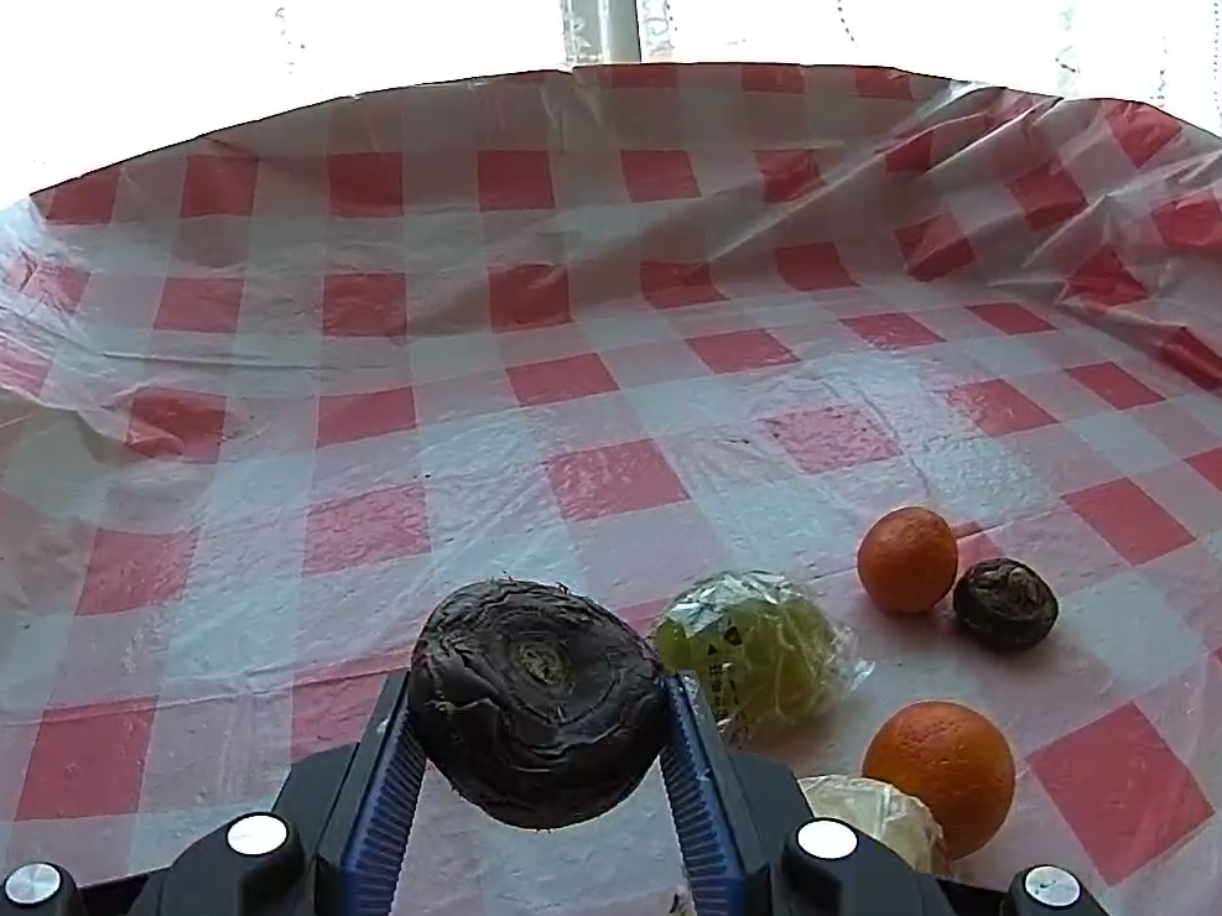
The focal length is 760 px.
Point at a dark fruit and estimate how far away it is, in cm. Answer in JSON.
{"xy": [535, 698], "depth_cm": 10.7}
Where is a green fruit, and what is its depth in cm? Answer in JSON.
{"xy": [755, 636], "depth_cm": 21.5}
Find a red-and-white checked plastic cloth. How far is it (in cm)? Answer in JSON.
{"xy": [129, 469], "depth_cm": 36.7}
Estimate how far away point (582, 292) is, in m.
0.522
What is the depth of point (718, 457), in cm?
35.3
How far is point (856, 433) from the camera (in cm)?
35.9
